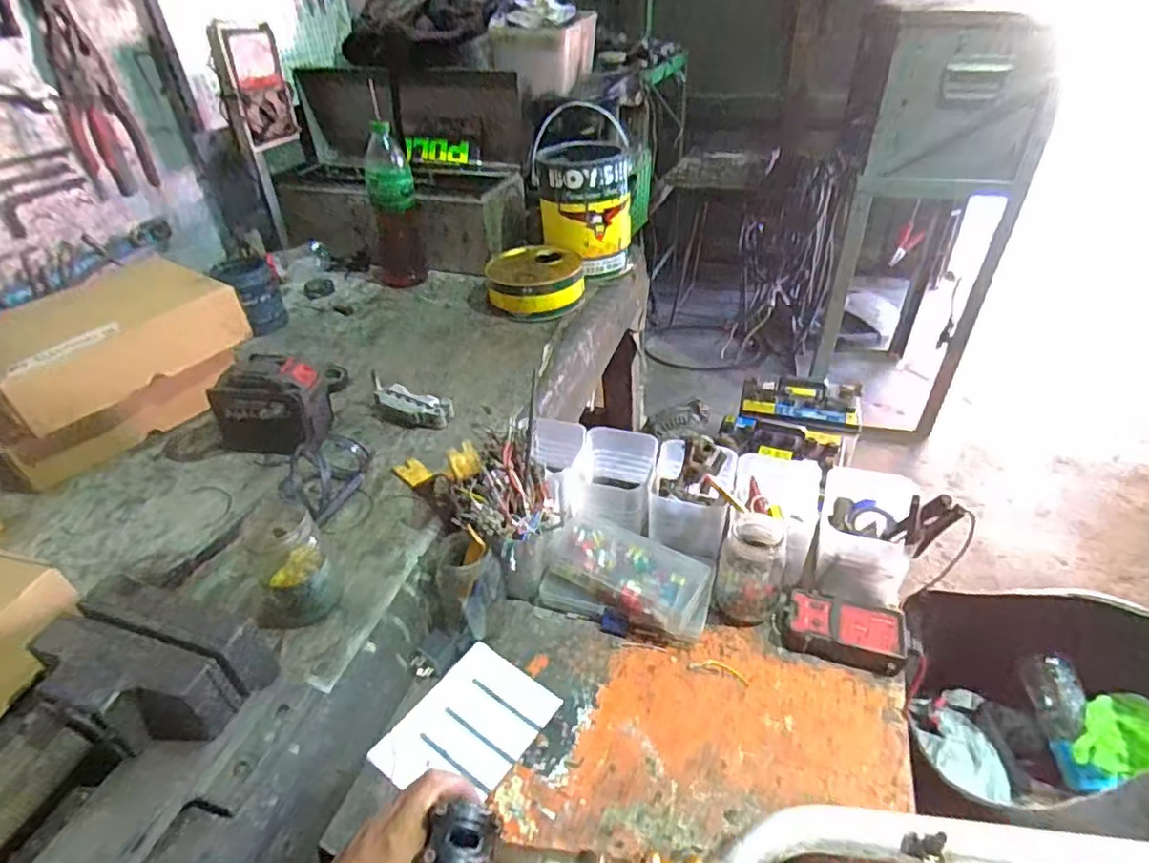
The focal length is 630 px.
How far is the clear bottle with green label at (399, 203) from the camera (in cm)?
110.9
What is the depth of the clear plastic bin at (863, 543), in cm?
67.2
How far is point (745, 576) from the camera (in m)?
0.601
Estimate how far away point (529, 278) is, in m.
1.029
